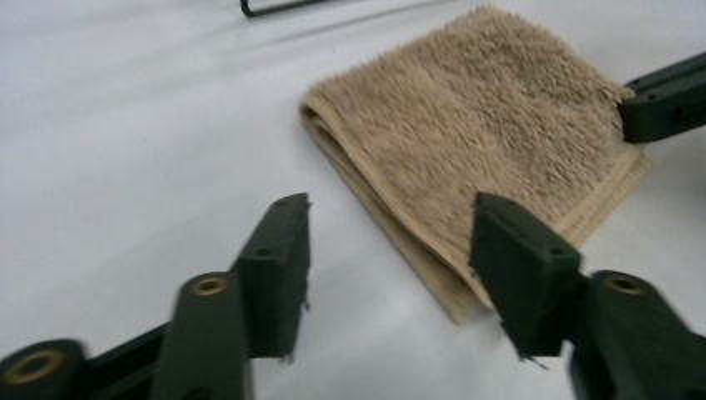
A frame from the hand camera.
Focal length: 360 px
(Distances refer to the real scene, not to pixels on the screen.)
Going straight from pixel (653,169) to pixel (588,85) covers 3.2 in.
Measured from the camera, pixel (653,169) is 8.2 in away.
Pixel (327,30) appears at a camera distance of 8.6 in.
